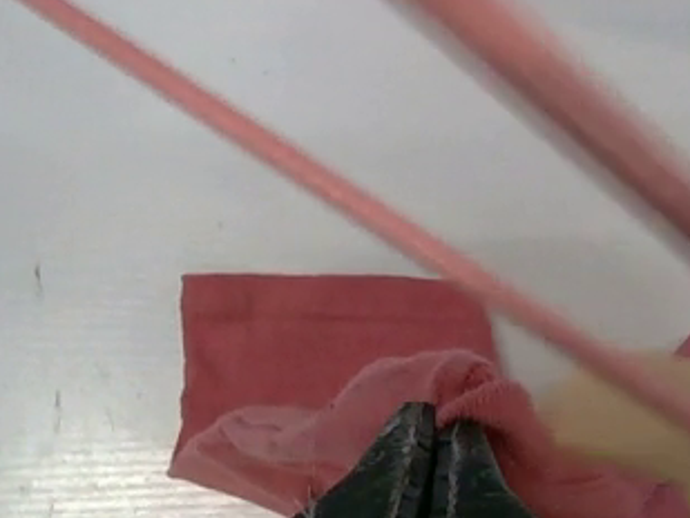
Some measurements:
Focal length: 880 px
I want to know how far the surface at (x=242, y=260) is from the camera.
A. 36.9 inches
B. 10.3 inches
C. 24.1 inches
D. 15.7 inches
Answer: D.
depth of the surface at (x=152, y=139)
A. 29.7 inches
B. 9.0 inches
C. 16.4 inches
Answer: C.
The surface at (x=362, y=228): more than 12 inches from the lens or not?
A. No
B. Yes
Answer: B.
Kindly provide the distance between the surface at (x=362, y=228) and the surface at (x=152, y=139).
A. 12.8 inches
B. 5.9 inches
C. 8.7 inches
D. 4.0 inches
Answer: D.
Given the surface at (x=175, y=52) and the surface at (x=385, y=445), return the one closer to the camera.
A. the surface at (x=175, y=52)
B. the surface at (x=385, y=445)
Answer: B.
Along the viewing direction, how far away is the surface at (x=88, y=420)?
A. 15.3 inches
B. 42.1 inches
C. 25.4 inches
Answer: A.
